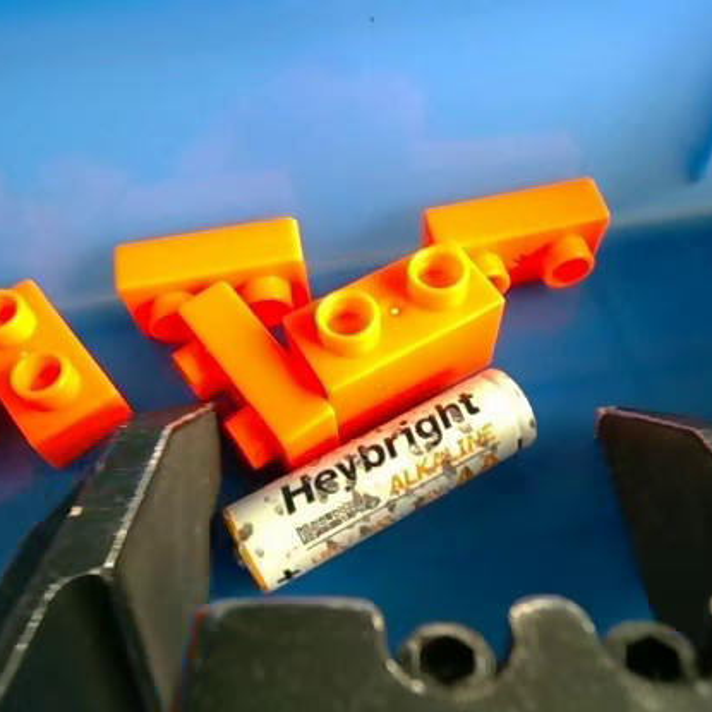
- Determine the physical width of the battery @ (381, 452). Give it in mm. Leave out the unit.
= 14
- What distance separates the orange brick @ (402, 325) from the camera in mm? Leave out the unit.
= 102
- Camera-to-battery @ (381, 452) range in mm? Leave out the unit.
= 104
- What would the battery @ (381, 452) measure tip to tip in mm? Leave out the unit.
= 51
